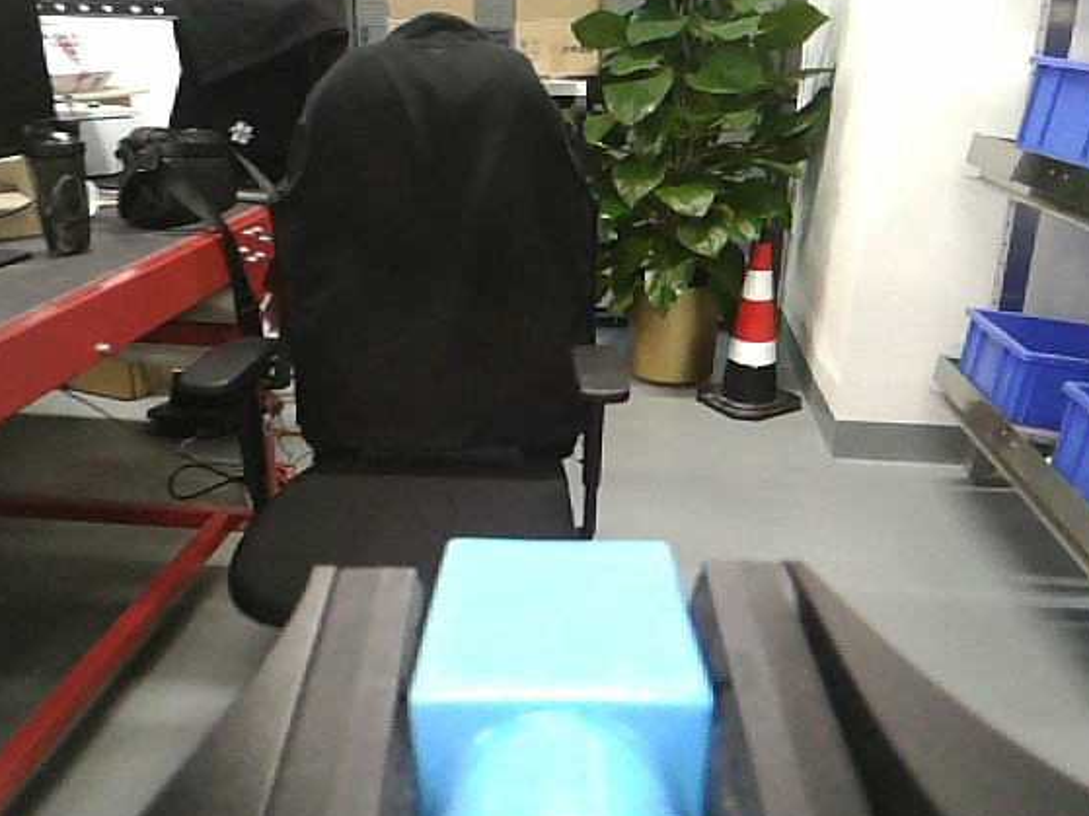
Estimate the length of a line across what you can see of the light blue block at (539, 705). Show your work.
Real size ~ 2.7 cm
Endpoints: (408, 705), (712, 705)
Apparent size = 712 - 408 = 304 px
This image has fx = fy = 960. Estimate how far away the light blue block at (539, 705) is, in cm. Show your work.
Distance = focal length * real size / apparent size = 960 * 2.7 / 304 = 8.5 cm
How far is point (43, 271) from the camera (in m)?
1.472
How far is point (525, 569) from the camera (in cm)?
10.3
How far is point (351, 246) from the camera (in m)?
1.488
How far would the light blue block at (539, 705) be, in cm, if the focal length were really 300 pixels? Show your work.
Distance = focal length * real size / apparent size = 300 * 2.7 / 304 = 2.7 cm
